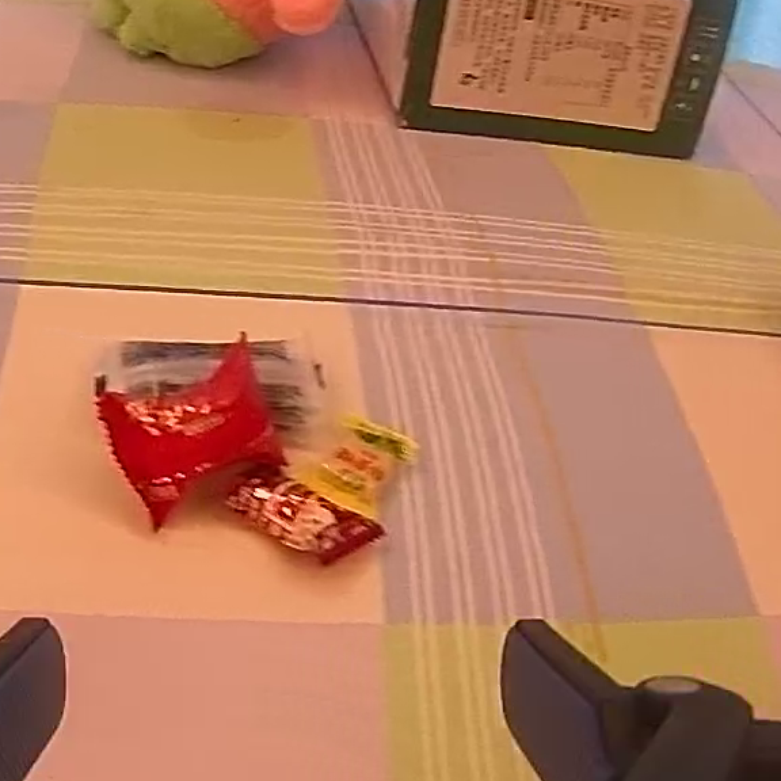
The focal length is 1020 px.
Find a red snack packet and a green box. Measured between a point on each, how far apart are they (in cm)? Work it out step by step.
Red snack packet: at (195, 431), depth ≈ 33.6 cm
Green box: at (572, 33), depth ≈ 55.5 cm
Offset across the image ≈ 29.9 cm
Depth offset = 55.5 - 33.6 = 21.9 cm
Total distance = √(offset across the image² + depth offset²) = √(29.9² + 21.9²) = 37.1 cm
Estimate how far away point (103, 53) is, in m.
0.623
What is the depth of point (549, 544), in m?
0.364
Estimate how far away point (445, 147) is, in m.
0.577
